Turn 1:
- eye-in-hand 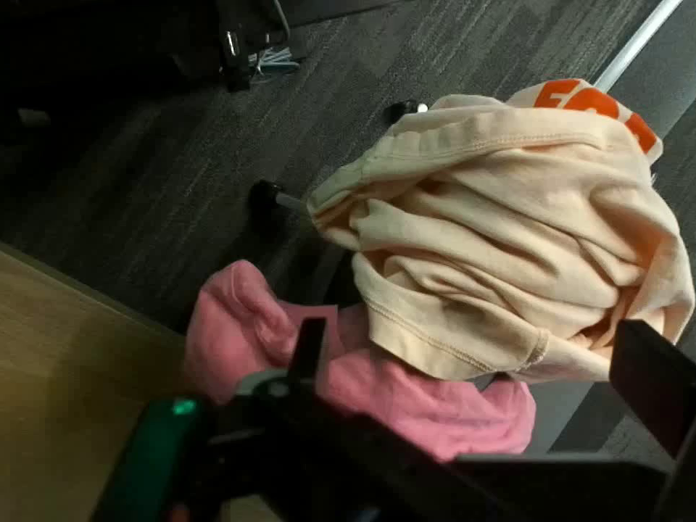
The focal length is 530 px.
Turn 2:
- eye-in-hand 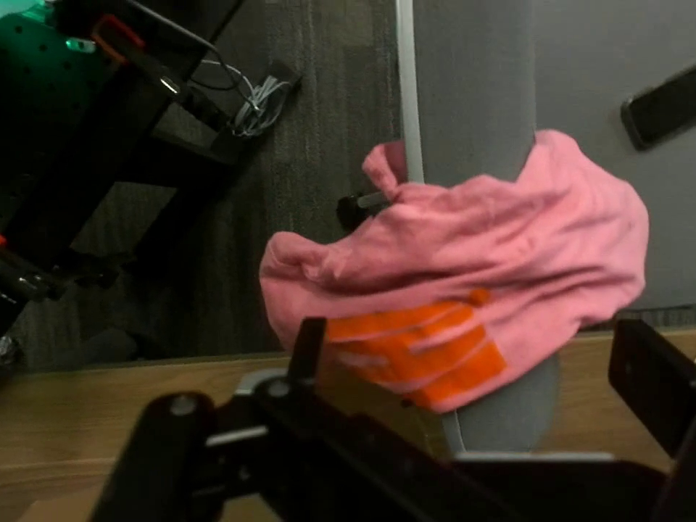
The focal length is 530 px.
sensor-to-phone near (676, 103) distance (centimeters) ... 75.3
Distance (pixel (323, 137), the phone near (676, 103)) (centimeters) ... 78.3
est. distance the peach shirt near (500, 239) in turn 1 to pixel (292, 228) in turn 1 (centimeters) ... 109.9
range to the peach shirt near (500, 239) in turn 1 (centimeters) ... 26.5
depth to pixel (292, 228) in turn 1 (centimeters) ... 134.0
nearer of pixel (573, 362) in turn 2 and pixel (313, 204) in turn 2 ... pixel (573, 362) in turn 2
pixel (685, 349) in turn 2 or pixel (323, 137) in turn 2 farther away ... pixel (323, 137) in turn 2
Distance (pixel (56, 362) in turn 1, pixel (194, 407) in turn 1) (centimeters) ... 56.3
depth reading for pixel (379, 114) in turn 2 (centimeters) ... 131.8
